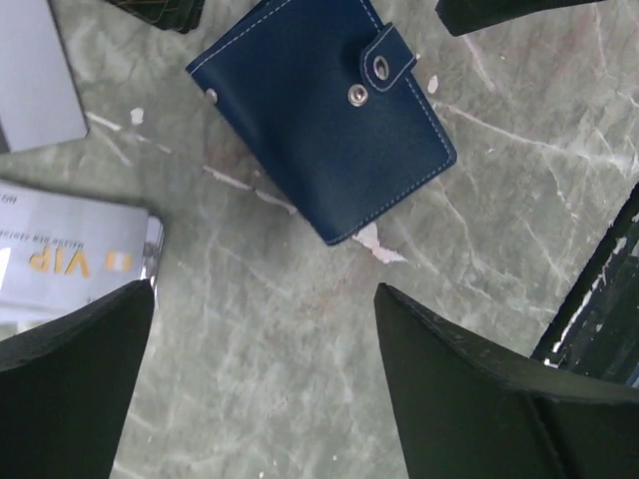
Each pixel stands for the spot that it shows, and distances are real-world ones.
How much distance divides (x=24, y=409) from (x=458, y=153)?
21.3 centimetres

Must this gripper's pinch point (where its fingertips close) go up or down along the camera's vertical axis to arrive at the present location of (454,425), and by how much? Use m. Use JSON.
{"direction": "down", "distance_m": 0.018}

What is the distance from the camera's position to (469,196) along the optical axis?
0.773ft

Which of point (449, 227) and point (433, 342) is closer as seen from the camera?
point (433, 342)

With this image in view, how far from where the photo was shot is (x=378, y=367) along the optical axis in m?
0.248

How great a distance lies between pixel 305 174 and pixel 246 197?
0.111ft

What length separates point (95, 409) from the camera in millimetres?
101

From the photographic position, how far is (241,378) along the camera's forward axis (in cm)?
23.1

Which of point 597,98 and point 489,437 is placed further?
point 597,98

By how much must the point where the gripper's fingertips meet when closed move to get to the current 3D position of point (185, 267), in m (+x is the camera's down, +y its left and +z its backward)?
(-0.004, 0.048, -0.063)

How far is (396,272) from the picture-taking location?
9.32 inches

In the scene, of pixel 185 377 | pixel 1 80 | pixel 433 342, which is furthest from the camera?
pixel 185 377

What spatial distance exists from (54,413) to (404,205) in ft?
0.603

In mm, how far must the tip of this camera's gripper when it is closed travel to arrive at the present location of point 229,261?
73

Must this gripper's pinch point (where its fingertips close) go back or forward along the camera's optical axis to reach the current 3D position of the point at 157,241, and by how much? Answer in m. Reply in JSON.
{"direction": "forward", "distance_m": 0.049}

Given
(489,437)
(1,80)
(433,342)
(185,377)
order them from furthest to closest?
(185,377)
(1,80)
(433,342)
(489,437)

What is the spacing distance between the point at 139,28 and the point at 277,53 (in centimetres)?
6.3

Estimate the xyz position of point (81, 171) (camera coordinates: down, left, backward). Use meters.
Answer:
(-0.032, 0.111, -0.190)

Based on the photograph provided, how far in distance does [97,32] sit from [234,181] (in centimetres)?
8.8

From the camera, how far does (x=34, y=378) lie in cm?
7.4

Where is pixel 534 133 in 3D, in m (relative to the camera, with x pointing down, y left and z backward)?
(-0.056, -0.112, -0.235)

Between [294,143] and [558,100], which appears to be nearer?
[294,143]

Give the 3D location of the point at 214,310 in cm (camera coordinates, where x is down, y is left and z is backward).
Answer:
(3.7, 5.5, -21.9)

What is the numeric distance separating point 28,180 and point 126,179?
0.144 feet

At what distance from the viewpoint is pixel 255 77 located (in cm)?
18.2

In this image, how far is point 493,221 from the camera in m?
0.242

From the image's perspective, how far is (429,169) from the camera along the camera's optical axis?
0.680 feet
